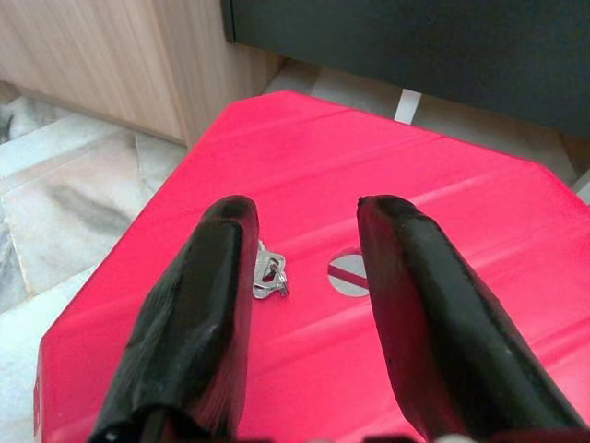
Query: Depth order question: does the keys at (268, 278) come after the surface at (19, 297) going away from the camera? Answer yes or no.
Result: No.
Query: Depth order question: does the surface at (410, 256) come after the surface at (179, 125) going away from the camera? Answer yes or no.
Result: No.
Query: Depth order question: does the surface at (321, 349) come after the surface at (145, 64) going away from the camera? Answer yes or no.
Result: No.
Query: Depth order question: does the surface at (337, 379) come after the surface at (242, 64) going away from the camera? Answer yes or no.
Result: No.
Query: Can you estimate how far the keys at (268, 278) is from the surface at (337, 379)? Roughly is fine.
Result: Around 6 centimeters.
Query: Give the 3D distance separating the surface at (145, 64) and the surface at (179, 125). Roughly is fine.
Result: Around 13 centimeters.
